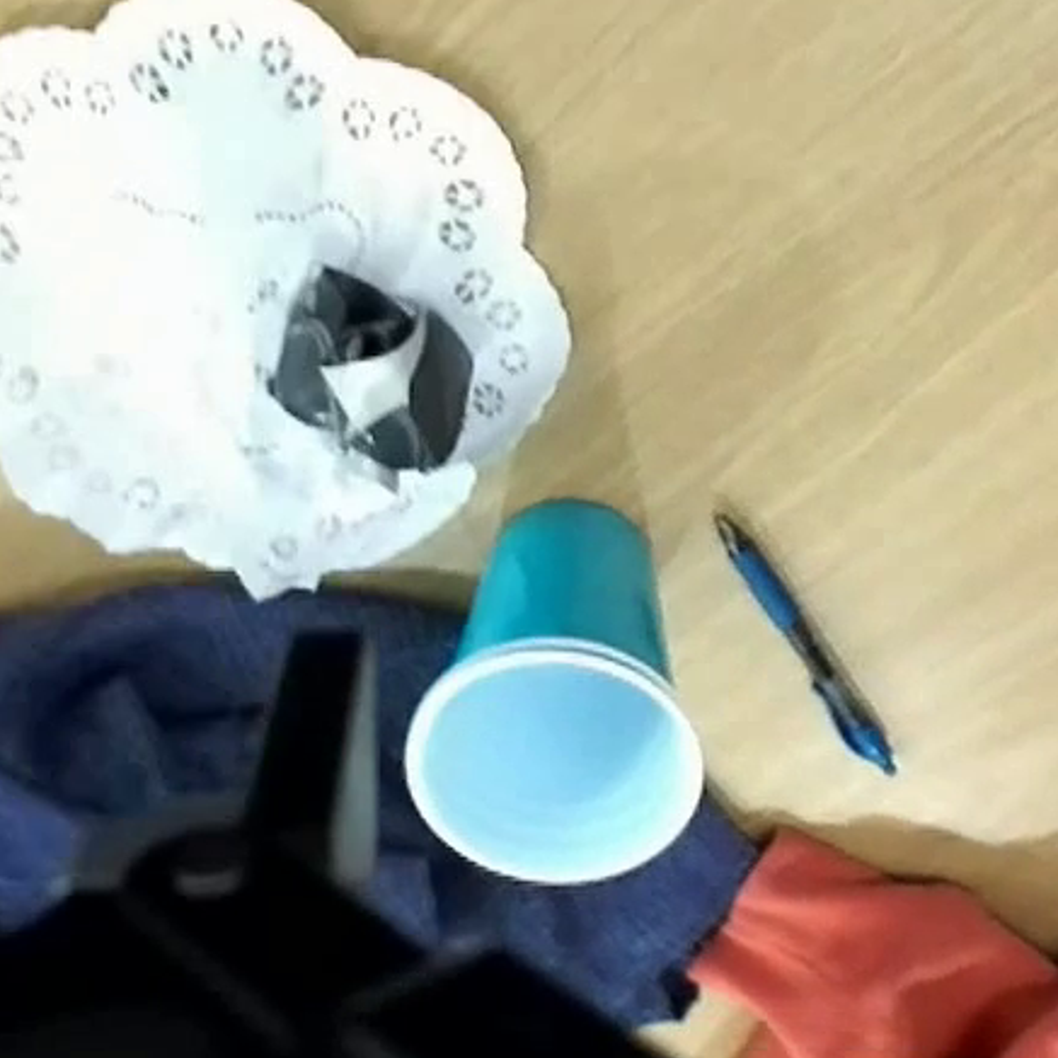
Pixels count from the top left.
What's the minimum gripper opening that fits around the cup? Answer in centimetres. Reply in plain English. Answer: About 8.6 centimetres.
If you measured the cup with a tape, what would you get along its longest side? Answer in centimetres. Reply in plain English. Answer: 12.7 centimetres end to end.
